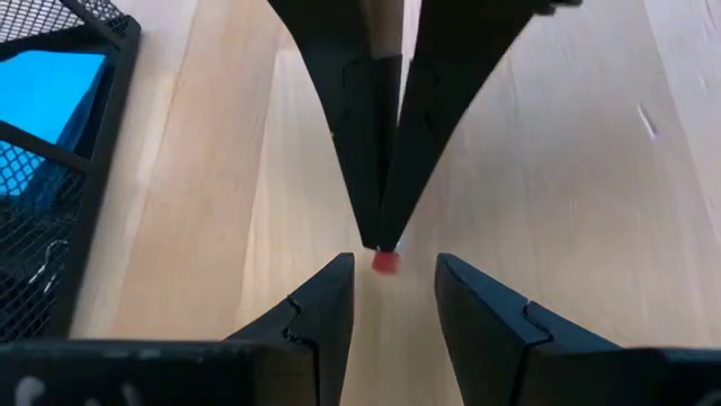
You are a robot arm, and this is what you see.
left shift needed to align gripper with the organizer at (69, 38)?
yes
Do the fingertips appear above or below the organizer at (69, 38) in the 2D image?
below
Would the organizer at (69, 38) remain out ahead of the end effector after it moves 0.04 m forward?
yes
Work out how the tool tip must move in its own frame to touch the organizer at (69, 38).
left by 0.151 m, up by 0.072 m, forward by 0.092 m
